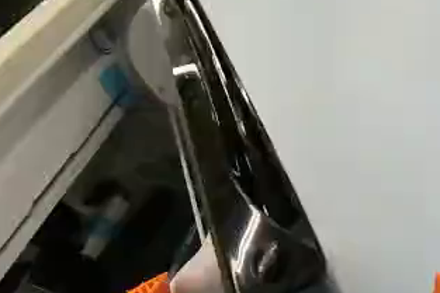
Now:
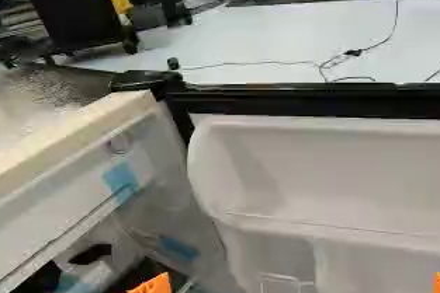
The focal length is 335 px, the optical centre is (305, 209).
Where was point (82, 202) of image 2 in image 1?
[87, 110]
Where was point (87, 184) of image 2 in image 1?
[86, 89]
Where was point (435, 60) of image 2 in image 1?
out of view
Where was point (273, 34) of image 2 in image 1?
out of view
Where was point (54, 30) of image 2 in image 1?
out of view
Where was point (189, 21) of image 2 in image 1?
out of view
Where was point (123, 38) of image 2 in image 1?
out of view
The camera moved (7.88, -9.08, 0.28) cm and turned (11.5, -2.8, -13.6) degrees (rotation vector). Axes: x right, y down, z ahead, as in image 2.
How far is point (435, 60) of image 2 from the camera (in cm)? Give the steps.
Match in image 1: out of view, so can't triangulate
Depth ≈ 242.3 cm
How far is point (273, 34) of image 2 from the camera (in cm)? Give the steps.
Match in image 1: out of view, so can't triangulate
Depth ≈ 341.0 cm
